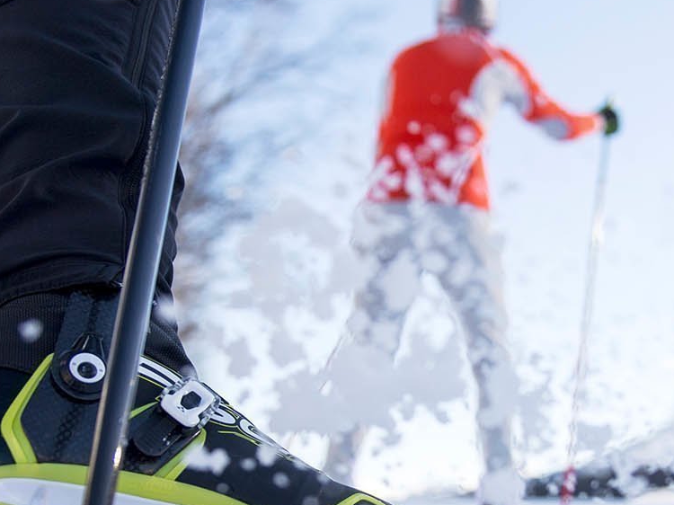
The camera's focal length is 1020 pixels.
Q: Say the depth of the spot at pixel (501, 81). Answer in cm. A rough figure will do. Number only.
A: 337
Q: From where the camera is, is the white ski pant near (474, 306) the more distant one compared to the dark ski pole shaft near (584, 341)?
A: no
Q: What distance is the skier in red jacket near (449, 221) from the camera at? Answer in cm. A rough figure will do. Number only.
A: 316
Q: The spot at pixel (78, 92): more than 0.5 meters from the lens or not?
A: yes
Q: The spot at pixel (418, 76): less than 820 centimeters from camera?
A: yes
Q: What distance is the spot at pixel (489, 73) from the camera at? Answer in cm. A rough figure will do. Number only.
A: 335
